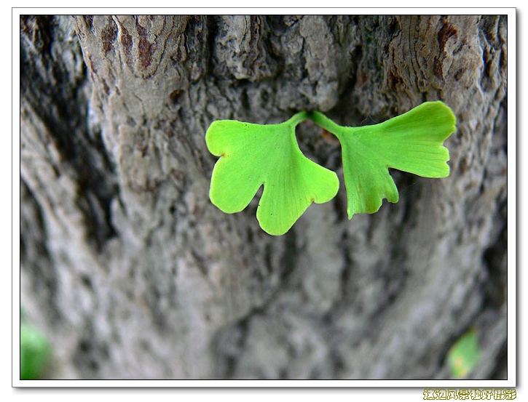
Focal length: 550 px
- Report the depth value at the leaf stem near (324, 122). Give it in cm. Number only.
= 17.6
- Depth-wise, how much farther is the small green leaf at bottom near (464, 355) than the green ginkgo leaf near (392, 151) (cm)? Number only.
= 9.1
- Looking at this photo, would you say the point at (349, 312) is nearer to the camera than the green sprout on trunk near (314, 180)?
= no
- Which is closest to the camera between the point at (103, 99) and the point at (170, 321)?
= point at (103, 99)
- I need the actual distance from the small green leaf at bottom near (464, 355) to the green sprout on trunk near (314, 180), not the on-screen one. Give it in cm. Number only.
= 14.6
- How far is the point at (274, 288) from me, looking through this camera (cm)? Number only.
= 23.6
